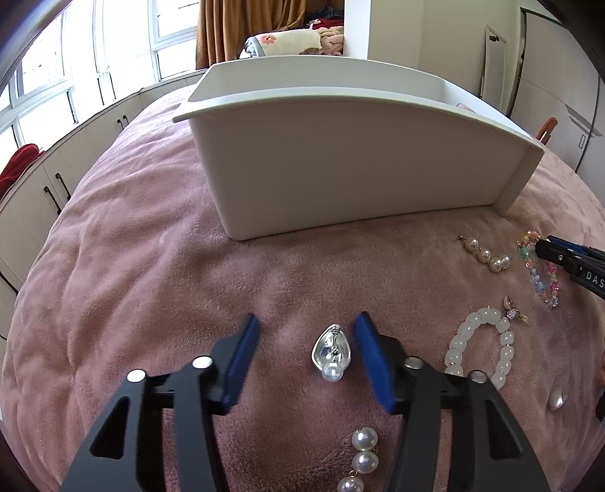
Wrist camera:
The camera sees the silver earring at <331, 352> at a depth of 9.7 centimeters.
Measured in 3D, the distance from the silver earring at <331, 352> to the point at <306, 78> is 24.8 centimeters.
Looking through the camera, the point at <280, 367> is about 9.8 centimeters away.
